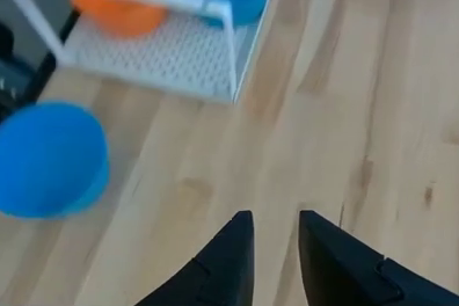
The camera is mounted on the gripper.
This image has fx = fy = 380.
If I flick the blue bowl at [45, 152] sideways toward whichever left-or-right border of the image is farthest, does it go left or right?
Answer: right
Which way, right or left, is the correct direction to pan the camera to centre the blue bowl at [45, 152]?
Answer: left
